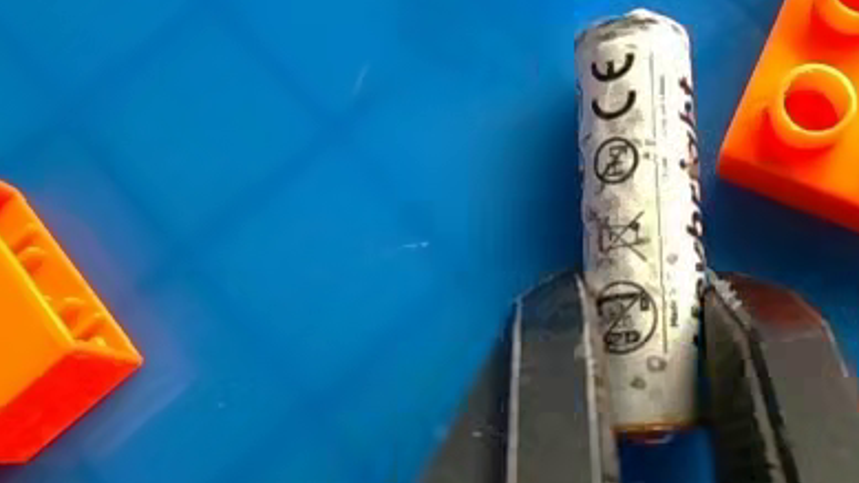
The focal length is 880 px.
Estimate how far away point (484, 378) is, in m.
0.076
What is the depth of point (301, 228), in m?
0.115
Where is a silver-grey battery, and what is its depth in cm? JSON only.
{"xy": [643, 252], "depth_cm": 9.0}
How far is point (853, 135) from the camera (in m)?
0.099
